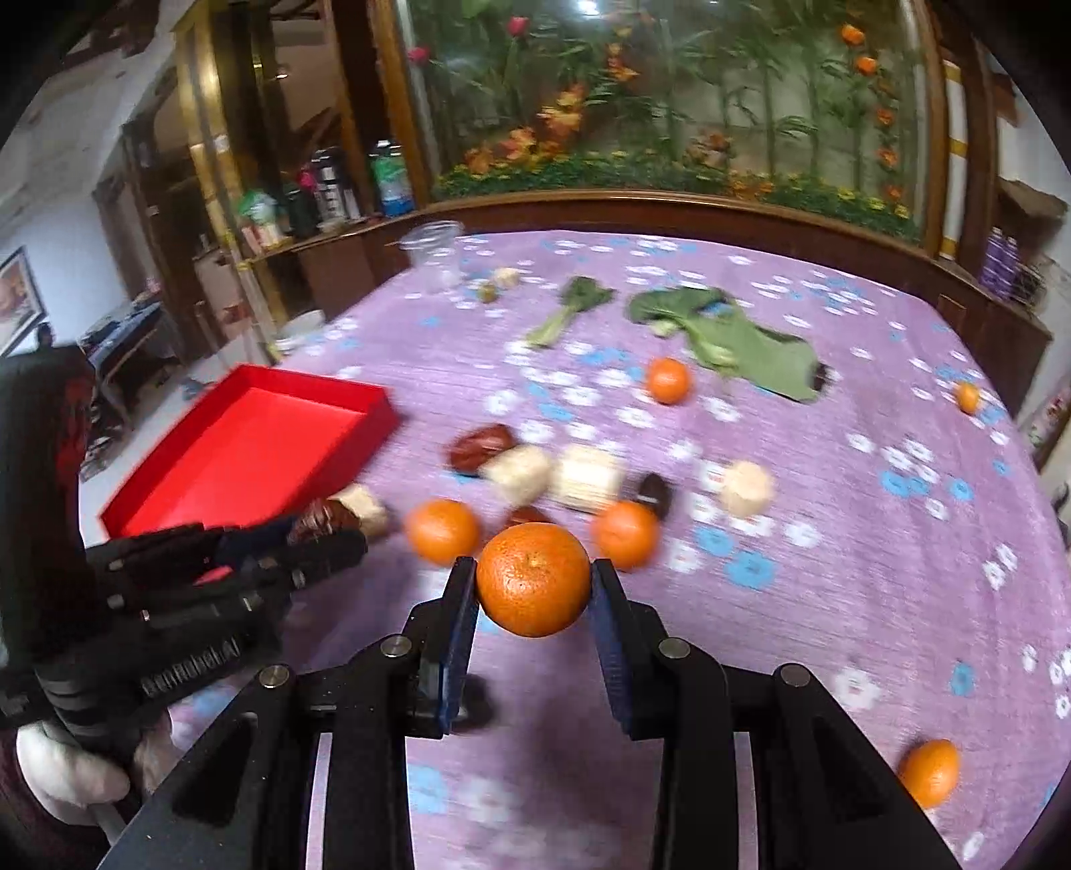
Operator: With the greens as the fixed target, is the orange near (534, 579) moved down or up in the image?
Robot: Up.
Operator: Moving the greens toward the orange near (534, 579): is that a move to the left or to the right in this view?
Robot: Left.
Operator: Moving the greens so it sits at the orange near (534, 579): farther from the camera, or closer to the camera?
Robot: Closer.
Operator: Does the width of the orange near (534, 579) exceed 3 inches? (Y/N)
Robot: N.
